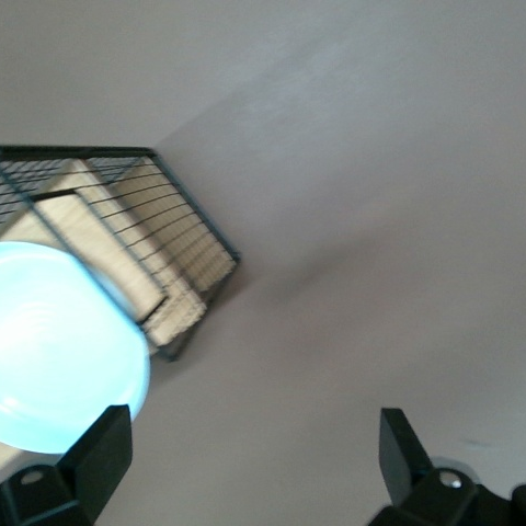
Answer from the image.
Query: What lateral offset do the fingertips have to make up to be aligned with the plate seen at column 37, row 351, in centimetres? A rough figure will do. Tell me briefly.
Result: For the plate: 19 centimetres to the left.
